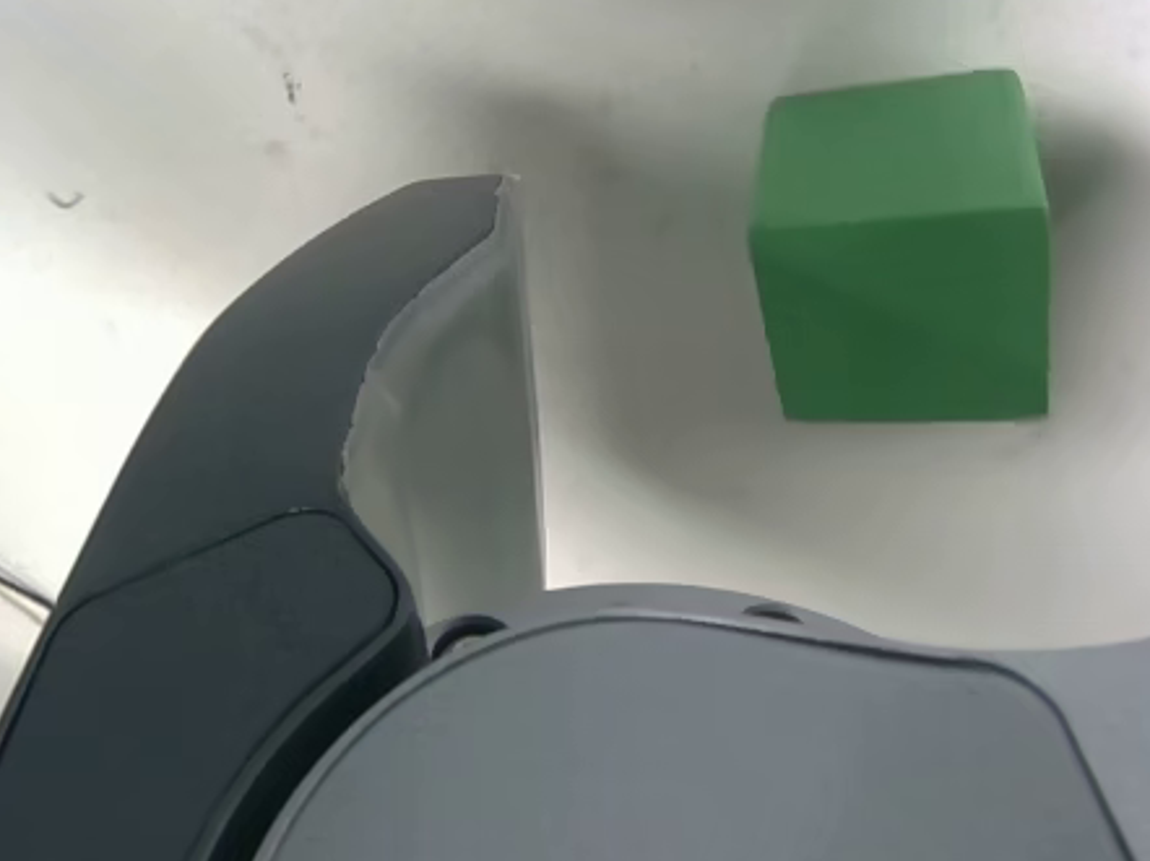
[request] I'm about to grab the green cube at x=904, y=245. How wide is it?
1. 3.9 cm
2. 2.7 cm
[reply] 1
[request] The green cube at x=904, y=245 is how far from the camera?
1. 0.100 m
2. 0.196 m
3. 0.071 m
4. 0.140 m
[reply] 4
